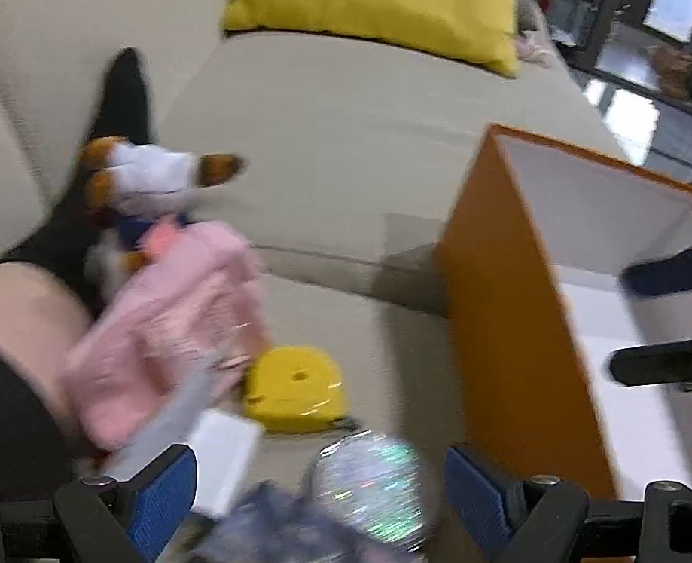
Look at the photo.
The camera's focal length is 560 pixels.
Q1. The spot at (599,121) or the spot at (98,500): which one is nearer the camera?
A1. The spot at (98,500) is closest.

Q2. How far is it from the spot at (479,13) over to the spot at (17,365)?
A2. Close to 78 cm.

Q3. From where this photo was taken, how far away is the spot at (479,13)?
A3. Around 77 cm.

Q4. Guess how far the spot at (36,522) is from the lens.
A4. About 8 cm.

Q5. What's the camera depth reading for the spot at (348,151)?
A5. Close to 53 cm.

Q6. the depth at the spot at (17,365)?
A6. I'd say 23 cm.

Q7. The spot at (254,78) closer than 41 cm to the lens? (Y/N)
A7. N

